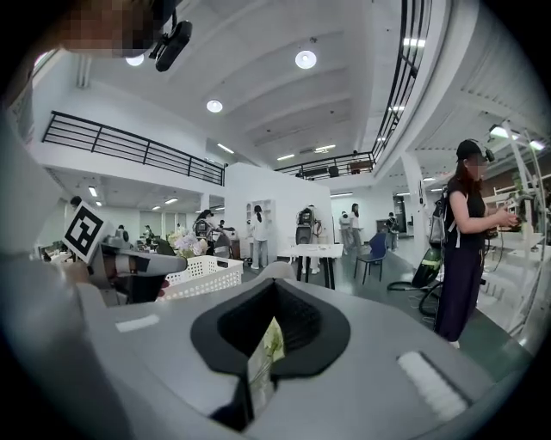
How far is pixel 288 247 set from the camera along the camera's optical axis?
3.73m

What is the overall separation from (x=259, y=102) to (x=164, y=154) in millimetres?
4181

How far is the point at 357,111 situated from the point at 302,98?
2.36m

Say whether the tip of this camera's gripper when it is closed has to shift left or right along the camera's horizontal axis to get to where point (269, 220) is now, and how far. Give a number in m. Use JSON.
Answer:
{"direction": "left", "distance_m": 0.191}

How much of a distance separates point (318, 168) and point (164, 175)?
572.2 cm

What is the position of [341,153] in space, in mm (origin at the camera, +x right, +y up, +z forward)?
(4282, 4024, 7481)

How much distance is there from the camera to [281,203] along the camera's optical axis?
152.78 inches

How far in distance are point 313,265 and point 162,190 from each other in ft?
17.56

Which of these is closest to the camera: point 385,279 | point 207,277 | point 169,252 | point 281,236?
point 207,277

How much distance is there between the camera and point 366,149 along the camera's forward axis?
5.93 m

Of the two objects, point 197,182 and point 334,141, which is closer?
point 197,182

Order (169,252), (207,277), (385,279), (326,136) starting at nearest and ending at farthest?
(207,277) → (169,252) → (385,279) → (326,136)

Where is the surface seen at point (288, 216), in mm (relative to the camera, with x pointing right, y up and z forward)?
(387, -32, 3773)

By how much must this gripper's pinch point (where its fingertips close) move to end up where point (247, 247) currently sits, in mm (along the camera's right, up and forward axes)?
(-815, -914, 3588)

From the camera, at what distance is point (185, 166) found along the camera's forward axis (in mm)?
3844

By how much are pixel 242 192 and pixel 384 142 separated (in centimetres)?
500.3

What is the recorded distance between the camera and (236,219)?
4546 millimetres

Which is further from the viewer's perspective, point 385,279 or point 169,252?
point 385,279

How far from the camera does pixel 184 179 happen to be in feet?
12.00

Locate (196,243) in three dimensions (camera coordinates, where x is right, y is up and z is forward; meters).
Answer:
(-0.401, -0.146, 0.595)

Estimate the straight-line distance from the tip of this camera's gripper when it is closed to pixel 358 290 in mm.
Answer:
2285

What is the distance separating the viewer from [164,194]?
4.12 meters

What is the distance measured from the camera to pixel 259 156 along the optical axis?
294.07 inches

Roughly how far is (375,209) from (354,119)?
4.22 meters

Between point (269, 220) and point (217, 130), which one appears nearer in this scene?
point (269, 220)

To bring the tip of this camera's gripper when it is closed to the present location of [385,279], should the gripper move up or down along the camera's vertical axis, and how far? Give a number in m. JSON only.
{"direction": "down", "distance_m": 1.074}

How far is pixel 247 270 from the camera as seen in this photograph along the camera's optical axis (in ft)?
9.95
